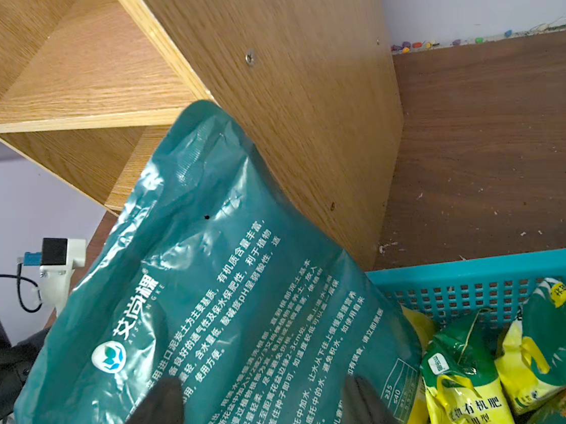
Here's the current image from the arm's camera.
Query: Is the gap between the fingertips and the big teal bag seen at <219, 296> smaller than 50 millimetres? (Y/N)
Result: N
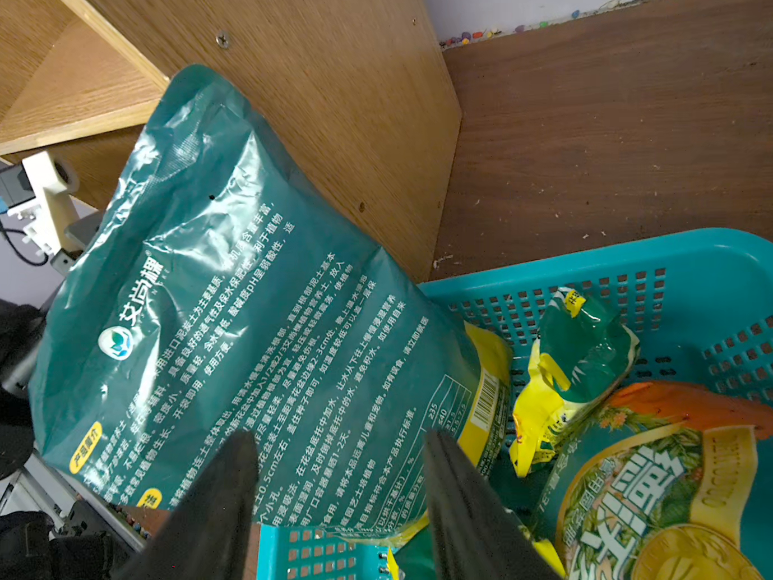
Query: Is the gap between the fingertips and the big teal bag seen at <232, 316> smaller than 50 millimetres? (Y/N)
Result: N
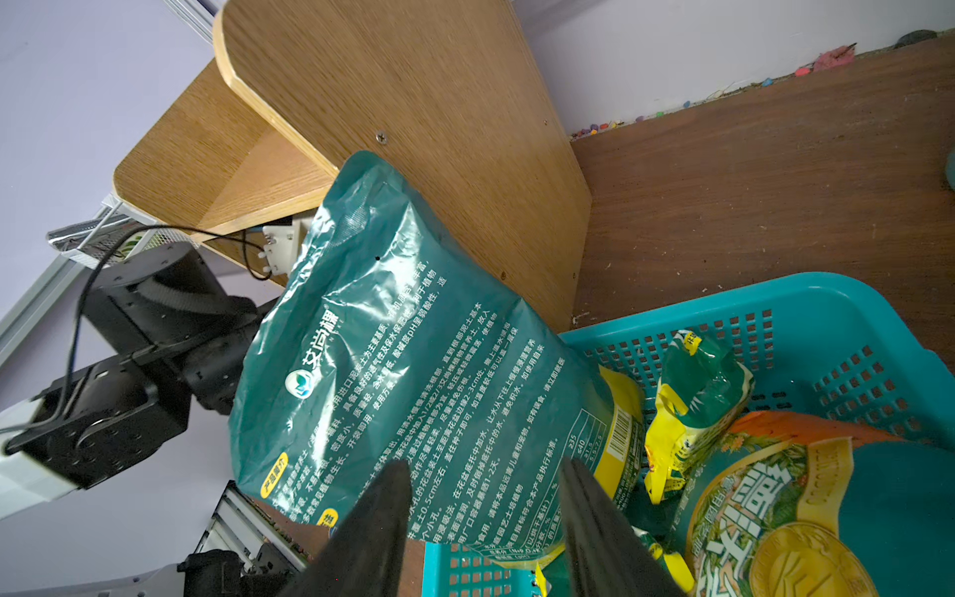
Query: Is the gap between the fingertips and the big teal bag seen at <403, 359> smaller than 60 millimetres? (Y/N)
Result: N
